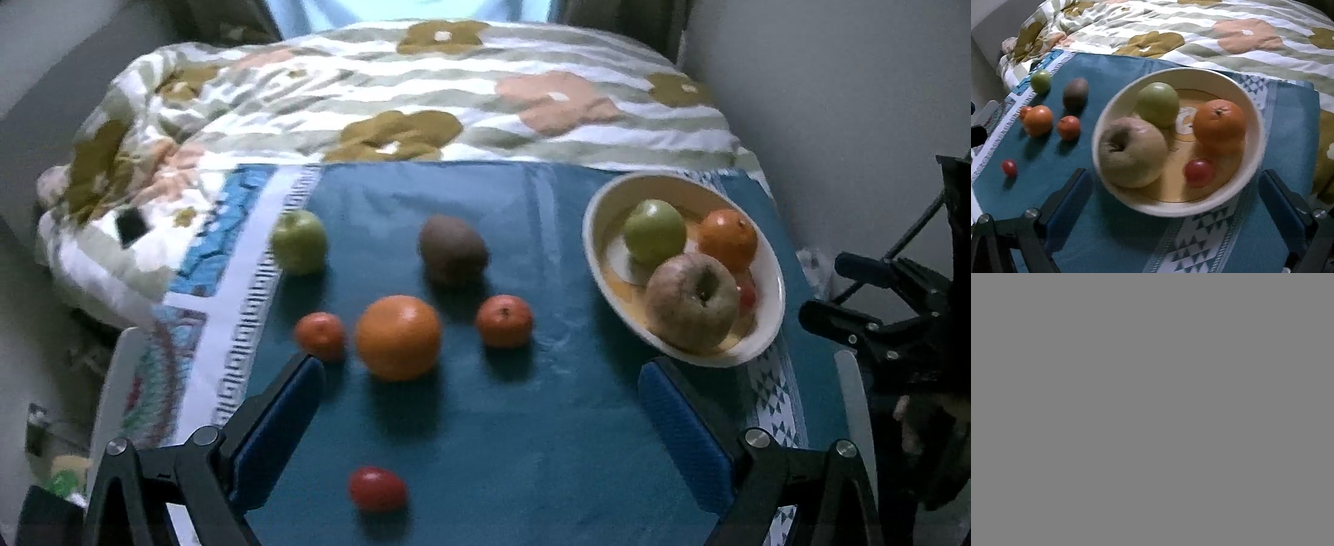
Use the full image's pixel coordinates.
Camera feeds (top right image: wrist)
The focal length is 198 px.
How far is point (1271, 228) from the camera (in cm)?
15.6
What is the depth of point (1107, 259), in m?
0.162
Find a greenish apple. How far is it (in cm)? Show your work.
Location: (1158, 104)
Edges: (1137, 95), (1178, 112)
Span in the image = sqrt((1178 - 1137)**2 + (112 - 95)**2) = 44 px
Actual span ~ 5.4 cm
Distance = focal length * actual span / span in the image = 198 * 5.4 / 44 = 24.3 cm
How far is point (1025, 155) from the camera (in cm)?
26.7
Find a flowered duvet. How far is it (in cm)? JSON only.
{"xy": [1205, 37], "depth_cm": 70.6}
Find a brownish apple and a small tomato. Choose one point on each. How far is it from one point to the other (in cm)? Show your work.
Brownish apple: at (1133, 151), depth ~ 17.0 cm
Small tomato: at (1199, 172), depth ~ 18.5 cm
Offset across the image ~ 6.5 cm
Depth offset = 18.5 - 17.0 = 1.5 cm
Total distance = sqrt(offset across the image**2 + depth offset**2) = sqrt(6.5**2 + 1.5**2) = 6.7 cm
